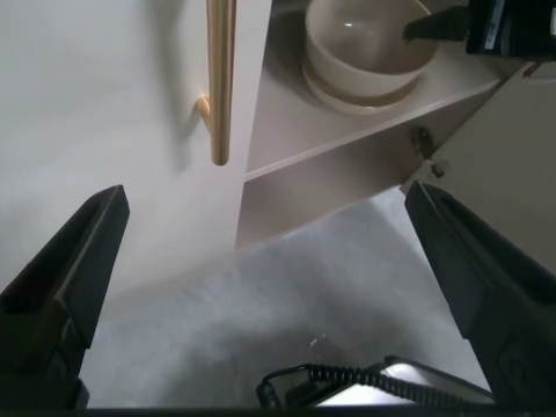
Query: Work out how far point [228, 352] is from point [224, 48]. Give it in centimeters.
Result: Just about 64.9 centimeters.
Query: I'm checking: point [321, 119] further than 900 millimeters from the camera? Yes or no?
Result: No.
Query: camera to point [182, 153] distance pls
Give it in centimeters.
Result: About 26.5 centimeters from the camera.
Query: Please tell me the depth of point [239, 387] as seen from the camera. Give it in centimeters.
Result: About 69.7 centimeters from the camera.
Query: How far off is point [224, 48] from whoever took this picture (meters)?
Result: It's roughly 0.167 meters from the lens.
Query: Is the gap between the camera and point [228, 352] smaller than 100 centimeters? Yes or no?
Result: Yes.
